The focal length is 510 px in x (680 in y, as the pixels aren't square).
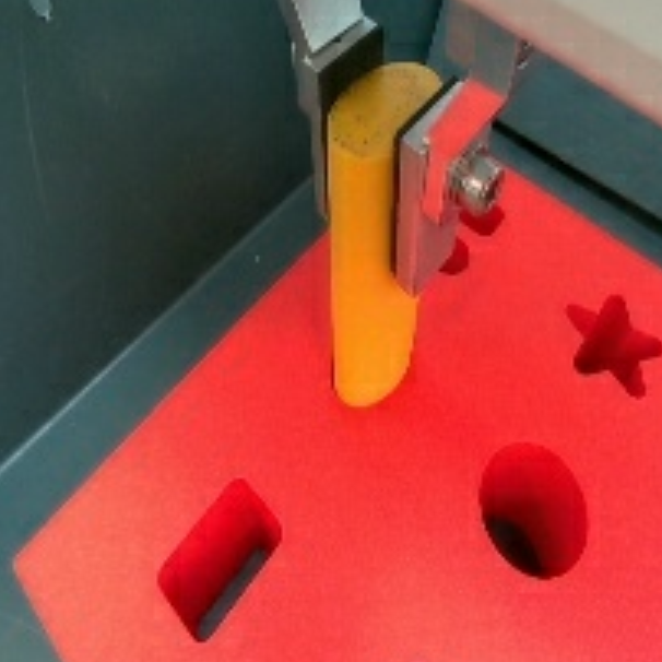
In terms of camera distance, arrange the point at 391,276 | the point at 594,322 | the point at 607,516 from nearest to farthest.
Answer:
the point at 391,276, the point at 607,516, the point at 594,322

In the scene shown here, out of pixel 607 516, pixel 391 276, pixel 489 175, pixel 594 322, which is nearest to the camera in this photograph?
pixel 489 175

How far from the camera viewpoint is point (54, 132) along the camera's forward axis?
21.8cm

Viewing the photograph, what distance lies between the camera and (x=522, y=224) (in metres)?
0.225

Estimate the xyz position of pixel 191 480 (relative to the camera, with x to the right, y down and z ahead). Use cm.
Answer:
(-4.7, 3.8, 17.4)

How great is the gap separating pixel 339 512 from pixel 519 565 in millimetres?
88

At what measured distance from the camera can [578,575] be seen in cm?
15.4

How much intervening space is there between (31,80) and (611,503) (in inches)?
9.72

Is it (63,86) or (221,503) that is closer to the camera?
(221,503)

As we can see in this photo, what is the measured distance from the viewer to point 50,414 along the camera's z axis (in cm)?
24.5

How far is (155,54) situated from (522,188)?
177mm

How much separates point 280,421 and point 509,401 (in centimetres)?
8.3

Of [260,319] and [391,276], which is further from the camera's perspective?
[260,319]

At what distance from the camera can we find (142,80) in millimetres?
238

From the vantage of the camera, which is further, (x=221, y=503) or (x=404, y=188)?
(x=221, y=503)

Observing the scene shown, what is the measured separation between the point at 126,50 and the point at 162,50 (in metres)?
0.017

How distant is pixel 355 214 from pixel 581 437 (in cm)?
10.8

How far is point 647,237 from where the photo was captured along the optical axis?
0.287 m

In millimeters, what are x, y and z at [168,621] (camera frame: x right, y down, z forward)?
(-48, 65, 153)

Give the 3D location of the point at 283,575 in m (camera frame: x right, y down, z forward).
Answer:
(-0.014, 0.056, 0.158)

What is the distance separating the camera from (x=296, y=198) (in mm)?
314

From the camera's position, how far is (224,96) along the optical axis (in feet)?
0.881

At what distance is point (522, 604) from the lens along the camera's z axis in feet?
0.496
